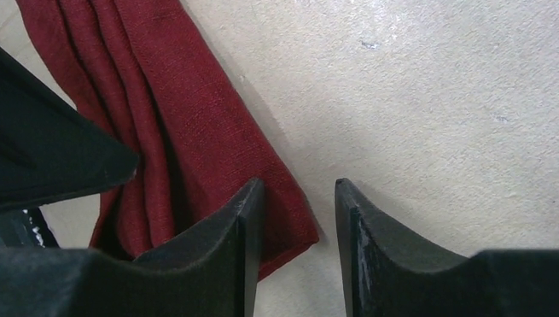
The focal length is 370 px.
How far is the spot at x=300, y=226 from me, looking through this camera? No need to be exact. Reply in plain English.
0.16 m or so.

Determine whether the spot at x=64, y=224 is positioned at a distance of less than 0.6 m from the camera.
yep

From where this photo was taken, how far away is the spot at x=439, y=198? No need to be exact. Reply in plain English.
About 0.14 m from the camera.

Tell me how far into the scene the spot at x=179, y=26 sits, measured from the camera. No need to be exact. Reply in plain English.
Maybe 0.18 m.

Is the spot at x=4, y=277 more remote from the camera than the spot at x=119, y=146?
nope

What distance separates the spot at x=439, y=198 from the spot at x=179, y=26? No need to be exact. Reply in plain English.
Somewhere around 0.14 m.

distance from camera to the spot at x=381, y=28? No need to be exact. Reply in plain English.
0.14 m, roughly.

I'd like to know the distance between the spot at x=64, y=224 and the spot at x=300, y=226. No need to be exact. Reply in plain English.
Somewhere around 0.18 m.

